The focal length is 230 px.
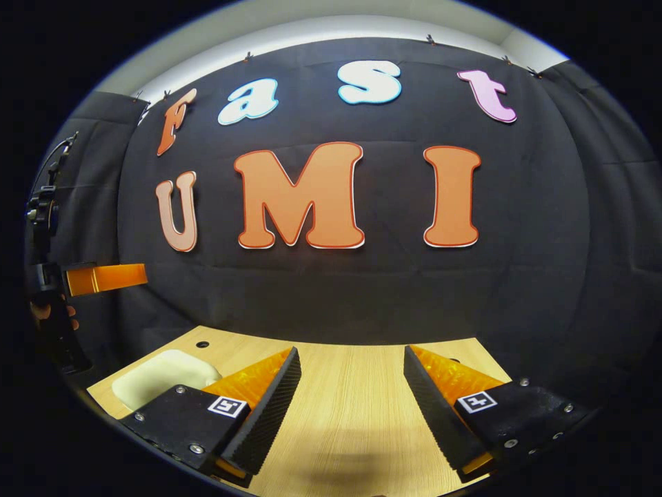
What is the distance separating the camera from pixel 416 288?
0.58 m

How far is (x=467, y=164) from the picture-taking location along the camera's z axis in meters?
0.46

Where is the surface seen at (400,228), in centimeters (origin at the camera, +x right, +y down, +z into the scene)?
(17.7, -5.8, 53.9)

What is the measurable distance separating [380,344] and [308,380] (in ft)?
0.93

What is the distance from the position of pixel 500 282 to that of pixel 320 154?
666 mm

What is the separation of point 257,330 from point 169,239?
0.52 m

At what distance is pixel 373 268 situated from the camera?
581 mm

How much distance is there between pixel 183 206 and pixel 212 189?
15.2cm

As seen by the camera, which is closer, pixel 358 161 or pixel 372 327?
pixel 358 161

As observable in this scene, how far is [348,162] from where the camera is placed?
0.51 metres

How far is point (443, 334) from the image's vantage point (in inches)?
23.81

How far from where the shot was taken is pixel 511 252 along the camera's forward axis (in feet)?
1.61

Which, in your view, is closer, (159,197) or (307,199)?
(307,199)

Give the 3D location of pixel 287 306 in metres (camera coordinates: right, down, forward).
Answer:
(-0.140, 0.208, 0.668)

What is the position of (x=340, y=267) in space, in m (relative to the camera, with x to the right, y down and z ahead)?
(0.027, 0.058, 0.596)

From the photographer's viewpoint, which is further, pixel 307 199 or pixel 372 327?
pixel 372 327

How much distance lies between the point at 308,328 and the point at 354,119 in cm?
72.1

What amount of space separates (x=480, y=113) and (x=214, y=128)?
824 mm

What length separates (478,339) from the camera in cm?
58.9

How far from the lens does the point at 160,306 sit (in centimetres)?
76.7

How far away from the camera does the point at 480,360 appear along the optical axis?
1.539 ft
